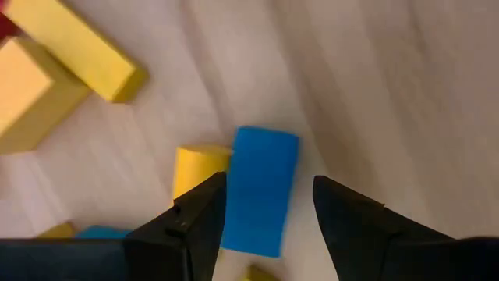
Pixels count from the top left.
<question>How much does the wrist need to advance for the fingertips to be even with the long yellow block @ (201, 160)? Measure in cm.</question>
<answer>About 1.2 cm along the axis.</answer>
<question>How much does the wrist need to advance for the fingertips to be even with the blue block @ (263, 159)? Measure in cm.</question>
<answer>About 1.1 cm along the axis.</answer>
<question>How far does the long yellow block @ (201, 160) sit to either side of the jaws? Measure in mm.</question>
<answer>Maybe 34 mm left.</answer>
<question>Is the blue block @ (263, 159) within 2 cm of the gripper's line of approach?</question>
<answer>yep</answer>
